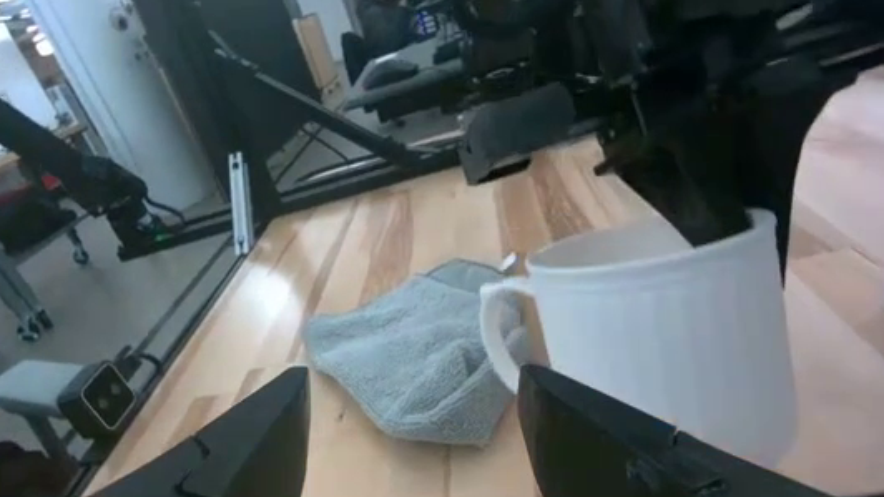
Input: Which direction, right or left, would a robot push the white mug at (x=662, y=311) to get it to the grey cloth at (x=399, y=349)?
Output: left
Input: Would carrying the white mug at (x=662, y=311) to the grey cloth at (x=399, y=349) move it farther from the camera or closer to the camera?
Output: farther
